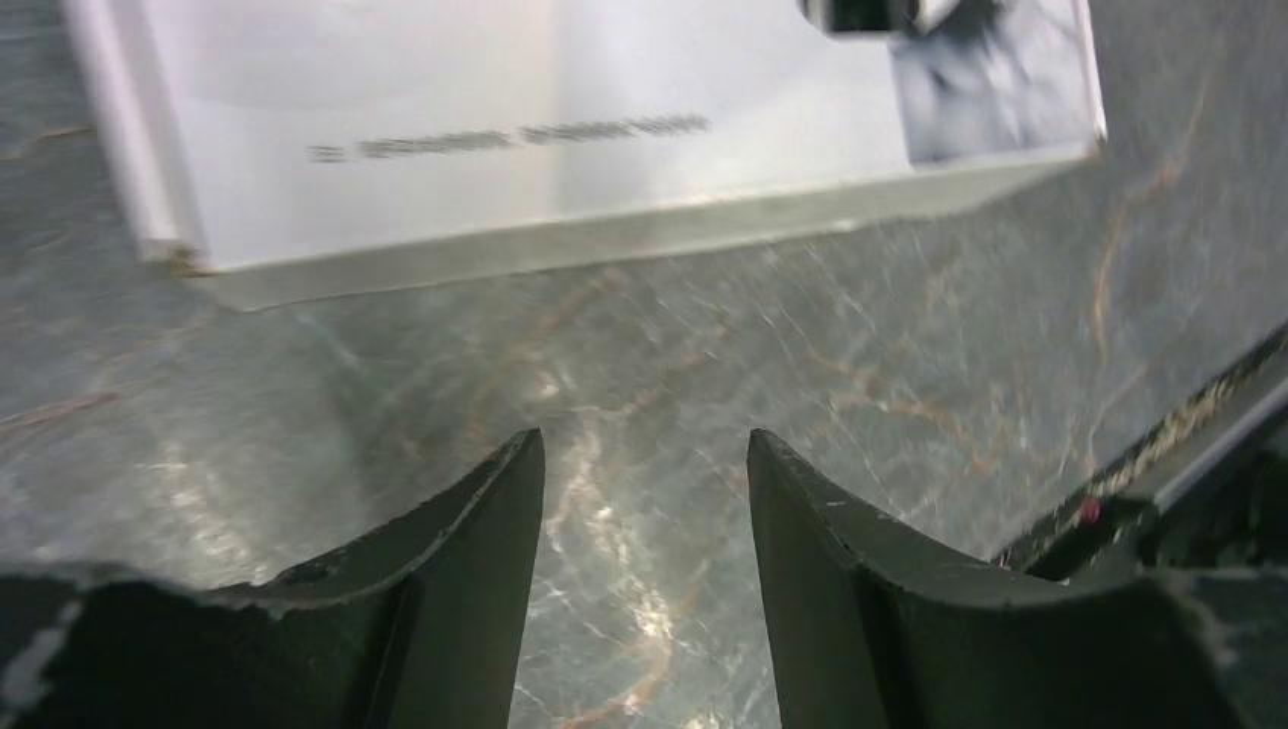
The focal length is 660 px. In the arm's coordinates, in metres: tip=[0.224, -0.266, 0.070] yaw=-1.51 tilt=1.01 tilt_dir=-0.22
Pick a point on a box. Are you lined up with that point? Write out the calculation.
Box: pixel (363, 145)
Spot straight below the gripper: (567, 438)
Gap right in the image ≈ -0.061 m
Gap up in the image ≈ 0.059 m
Image right, in the arm's axes = (cos(yaw), sin(yaw)) = (cos(-1.51), sin(-1.51)) = (0.061, -0.998)
Image up, in the arm's axes = (-sin(yaw), cos(yaw)) = (0.998, 0.061)
Move = gap right × image right + gap up × image up = -0.061 × (0.061, -0.998) + 0.059 × (0.998, 0.061) = (0.055, 0.064) m
Target = tip + move = (0.224, -0.266) + (0.055, 0.064) = (0.279, -0.202) m
Length of the move = √(0.055² + 0.064²) = 0.084 m
Lined up (within 0.02 m)? 0.084 ≥ 0.02, so no
